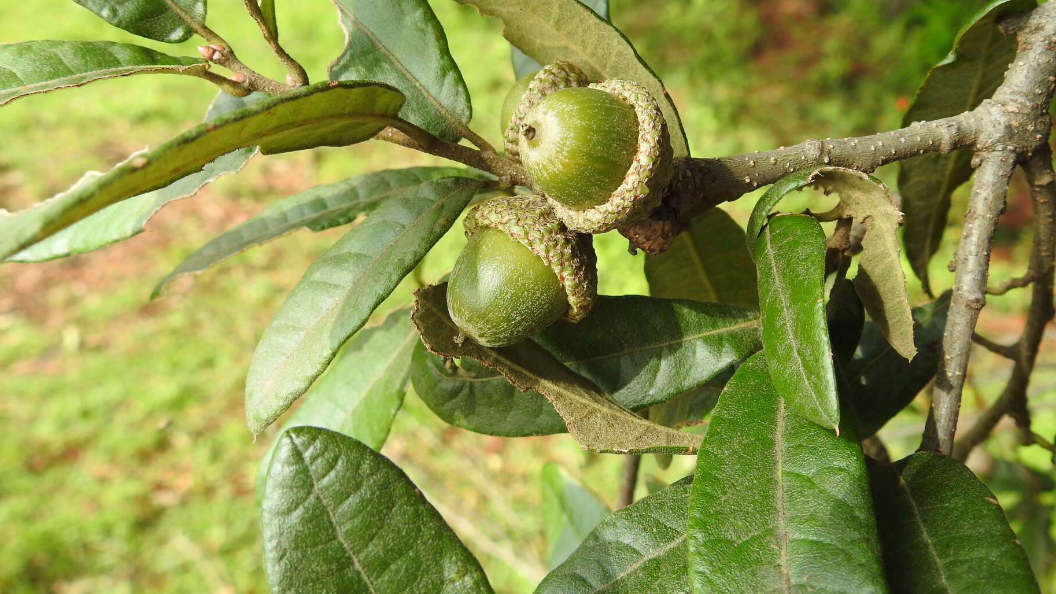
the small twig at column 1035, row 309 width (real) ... 3 mm
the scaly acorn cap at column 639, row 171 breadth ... 14 mm
